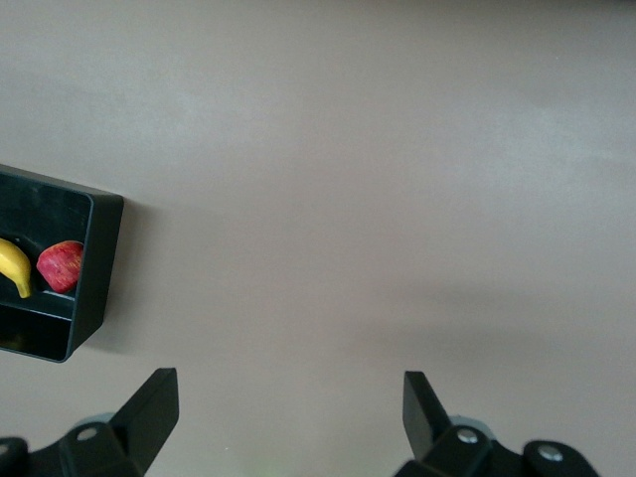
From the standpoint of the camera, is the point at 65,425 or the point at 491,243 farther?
the point at 65,425

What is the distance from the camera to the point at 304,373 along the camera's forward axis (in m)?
0.64

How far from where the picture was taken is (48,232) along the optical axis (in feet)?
1.94

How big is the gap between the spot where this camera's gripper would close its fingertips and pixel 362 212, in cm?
45.1

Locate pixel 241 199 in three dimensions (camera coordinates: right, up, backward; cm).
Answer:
(-12.1, 6.3, -59.3)

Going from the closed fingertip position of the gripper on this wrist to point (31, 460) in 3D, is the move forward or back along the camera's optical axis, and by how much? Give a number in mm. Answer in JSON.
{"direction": "back", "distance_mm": 63}

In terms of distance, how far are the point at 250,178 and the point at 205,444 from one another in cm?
46.2

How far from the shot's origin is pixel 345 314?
2.041ft

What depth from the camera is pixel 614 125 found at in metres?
0.58

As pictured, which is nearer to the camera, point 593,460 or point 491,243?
point 491,243

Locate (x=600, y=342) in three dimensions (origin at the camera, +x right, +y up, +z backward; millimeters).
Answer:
(465, -170, -632)

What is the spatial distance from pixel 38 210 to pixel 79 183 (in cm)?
7.4

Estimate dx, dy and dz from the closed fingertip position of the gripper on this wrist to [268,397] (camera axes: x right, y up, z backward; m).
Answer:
(-0.076, -0.206, -0.481)

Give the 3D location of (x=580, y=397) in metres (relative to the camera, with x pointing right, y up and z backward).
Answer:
(0.443, -0.267, -0.647)

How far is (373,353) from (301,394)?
13.9 cm

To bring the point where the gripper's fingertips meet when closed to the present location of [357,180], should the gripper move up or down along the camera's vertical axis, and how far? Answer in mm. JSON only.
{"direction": "up", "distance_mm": 151}

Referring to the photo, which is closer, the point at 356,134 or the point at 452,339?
the point at 356,134

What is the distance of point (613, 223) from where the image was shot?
0.60m

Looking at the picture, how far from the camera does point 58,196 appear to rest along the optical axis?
58.2cm

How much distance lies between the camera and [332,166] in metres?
0.59

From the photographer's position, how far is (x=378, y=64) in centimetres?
56.3

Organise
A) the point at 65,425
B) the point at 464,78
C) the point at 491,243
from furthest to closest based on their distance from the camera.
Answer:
the point at 65,425 → the point at 491,243 → the point at 464,78

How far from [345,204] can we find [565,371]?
1.532 ft

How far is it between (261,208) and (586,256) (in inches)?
20.57

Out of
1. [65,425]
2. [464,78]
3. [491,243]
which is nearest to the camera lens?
[464,78]

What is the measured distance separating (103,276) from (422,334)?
20.02 inches

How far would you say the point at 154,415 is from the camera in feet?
0.42
